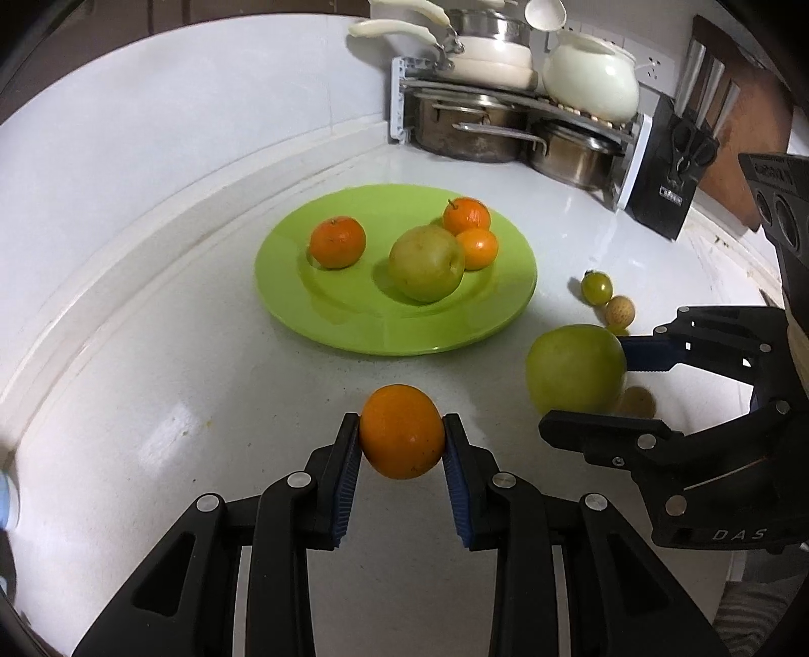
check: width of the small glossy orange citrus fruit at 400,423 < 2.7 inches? Yes.
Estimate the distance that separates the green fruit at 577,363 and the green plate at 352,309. 5.6 inches.
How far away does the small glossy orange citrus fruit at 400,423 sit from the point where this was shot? 4.0 inches.
